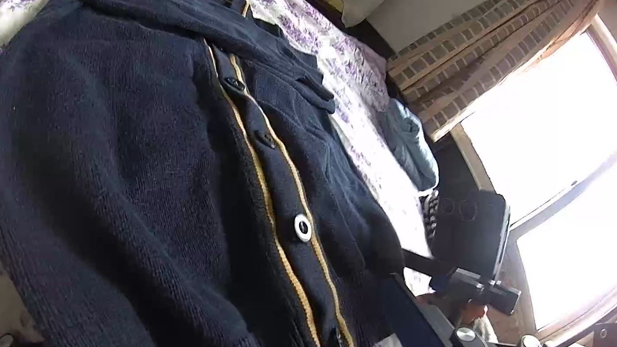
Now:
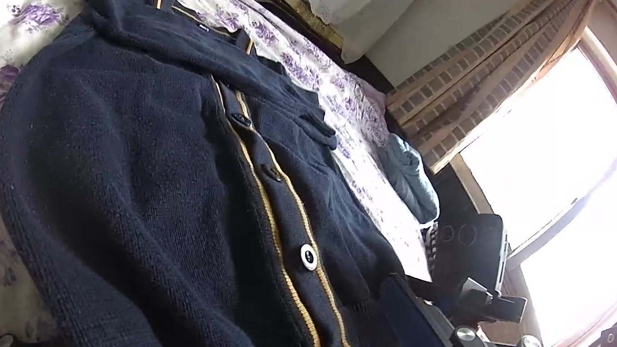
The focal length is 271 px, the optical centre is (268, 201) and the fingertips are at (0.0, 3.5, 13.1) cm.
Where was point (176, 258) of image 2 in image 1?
[166, 233]
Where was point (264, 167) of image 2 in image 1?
[258, 133]
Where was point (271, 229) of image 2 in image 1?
[264, 199]
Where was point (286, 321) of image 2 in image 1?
[279, 295]
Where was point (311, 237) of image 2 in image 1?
[305, 206]
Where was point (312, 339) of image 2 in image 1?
[304, 313]
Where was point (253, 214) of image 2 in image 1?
[245, 183]
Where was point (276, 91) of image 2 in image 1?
[273, 54]
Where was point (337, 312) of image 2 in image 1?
[331, 284]
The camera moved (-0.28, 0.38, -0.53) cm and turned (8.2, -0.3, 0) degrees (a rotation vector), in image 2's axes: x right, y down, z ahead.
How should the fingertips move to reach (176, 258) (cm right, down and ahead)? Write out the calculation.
Same point in image 1: (166, 233)
Lens distortion: too large to triangulate
Depth ~ 10.7 cm
Right of the camera ~ -3.8 cm
Down from the camera ~ 2.4 cm
Offset = (right, down, depth) - fingertips = (-3.8, 2.4, 10.7) - (0.0, 3.5, 13.1) = (-3.8, -1.1, -2.4) cm
Between the fingers? maybe
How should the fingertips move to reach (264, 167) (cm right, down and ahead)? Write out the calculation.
Same point in image 1: (258, 133)
Lens distortion: small
Corrected for the turn = (258, 133) rotated by (-8.2, 0.3, 0) degrees = (260, 173)
Disparity in y = 173 - 167 = 6 px, too small to triangulate
Depth ~ 16.9 cm
Right of the camera = (x - centre x) * depth / focal length = (264 - 268) * 16.9 / 271 = -0.2 cm
Down from the camera = (y - centre y) * depth / focal length = (167 - 201) * 16.9 / 271 = -2.1 cm
Offset = (right, down, depth) - fingertips = (-0.2, -2.1, 16.9) - (0.0, 3.5, 13.1) = (-0.2, -5.6, 3.8) cm
Between the fingers? no
